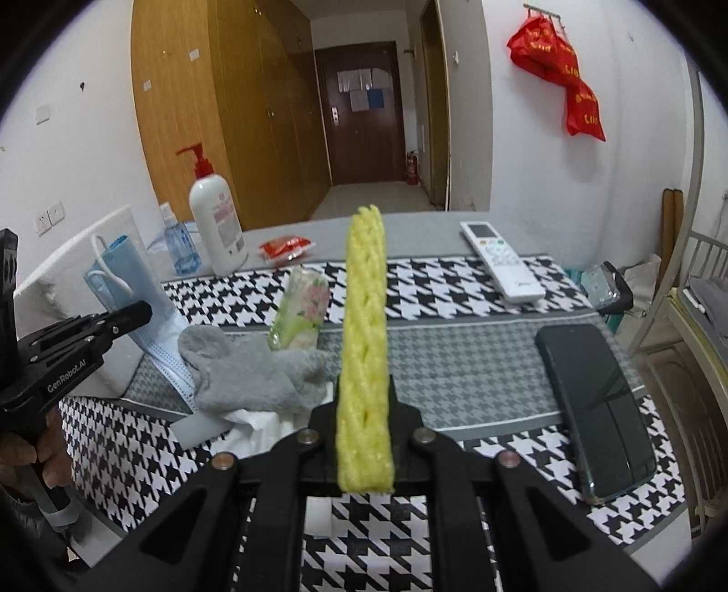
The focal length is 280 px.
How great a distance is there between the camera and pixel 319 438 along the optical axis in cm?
7.9

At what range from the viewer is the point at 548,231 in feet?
3.849

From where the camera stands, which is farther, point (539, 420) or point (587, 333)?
point (587, 333)

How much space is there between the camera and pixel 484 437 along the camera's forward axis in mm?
163

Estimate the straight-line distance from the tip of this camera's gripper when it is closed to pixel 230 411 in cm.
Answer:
9.9

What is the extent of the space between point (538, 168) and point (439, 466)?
139.5 cm

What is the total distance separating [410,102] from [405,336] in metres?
3.728

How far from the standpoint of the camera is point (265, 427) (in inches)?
6.10

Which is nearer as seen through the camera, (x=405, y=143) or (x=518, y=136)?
(x=518, y=136)

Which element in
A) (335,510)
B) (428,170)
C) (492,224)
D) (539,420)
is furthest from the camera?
(428,170)

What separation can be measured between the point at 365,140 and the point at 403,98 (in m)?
0.785

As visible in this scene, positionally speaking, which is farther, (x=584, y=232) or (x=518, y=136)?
(x=584, y=232)

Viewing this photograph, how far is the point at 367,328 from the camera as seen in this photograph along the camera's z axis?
0.082 m

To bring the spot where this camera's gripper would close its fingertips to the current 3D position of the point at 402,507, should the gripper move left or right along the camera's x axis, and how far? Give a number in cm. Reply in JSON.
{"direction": "right", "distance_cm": 2.2}

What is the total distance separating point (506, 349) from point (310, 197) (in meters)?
2.784

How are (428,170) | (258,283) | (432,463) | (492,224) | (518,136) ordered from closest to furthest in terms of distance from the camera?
(432,463)
(258,283)
(492,224)
(518,136)
(428,170)

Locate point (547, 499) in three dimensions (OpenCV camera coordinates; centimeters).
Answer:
(4.6, 4.8, 4.7)

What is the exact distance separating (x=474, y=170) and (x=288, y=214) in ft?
4.682

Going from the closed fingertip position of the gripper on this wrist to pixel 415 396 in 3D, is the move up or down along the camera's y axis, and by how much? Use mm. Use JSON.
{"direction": "down", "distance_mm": 27}

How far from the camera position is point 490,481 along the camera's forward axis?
0.062 m

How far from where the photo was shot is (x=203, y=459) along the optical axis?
0.163 meters

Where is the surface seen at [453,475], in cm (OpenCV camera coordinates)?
(2.3, 4.3, 6.1)

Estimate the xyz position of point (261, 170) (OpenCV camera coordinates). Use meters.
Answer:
(-0.661, -0.903, 1.549)

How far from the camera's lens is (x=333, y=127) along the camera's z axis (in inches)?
121.18

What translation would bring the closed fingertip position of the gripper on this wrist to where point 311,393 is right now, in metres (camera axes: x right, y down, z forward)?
(-0.037, 0.020, 0.053)

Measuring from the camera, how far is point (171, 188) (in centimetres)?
123.4

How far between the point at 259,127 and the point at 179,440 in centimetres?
189.6
